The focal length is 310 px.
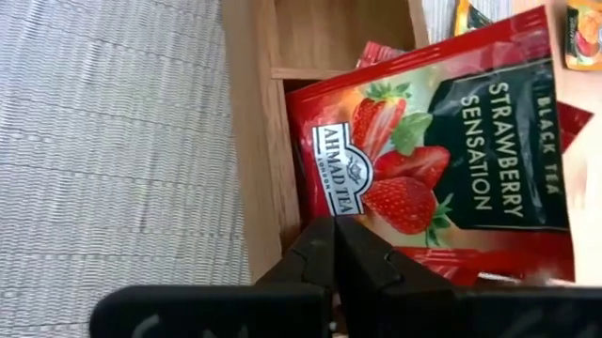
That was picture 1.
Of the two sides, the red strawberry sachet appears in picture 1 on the right.
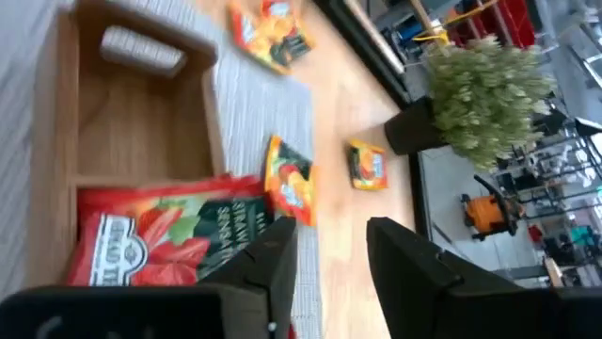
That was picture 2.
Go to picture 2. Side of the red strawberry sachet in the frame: left.
